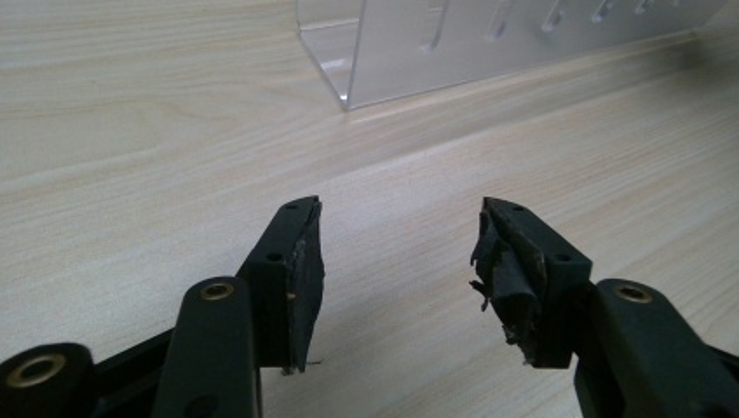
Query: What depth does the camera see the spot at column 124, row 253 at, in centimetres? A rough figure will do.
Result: 13
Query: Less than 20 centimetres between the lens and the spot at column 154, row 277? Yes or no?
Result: Yes
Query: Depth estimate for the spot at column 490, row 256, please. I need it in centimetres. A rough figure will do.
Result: 9
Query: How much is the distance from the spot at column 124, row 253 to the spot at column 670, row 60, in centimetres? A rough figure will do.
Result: 35
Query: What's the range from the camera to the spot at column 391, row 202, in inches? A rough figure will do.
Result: 6
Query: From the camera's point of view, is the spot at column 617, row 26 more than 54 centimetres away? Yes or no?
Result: No
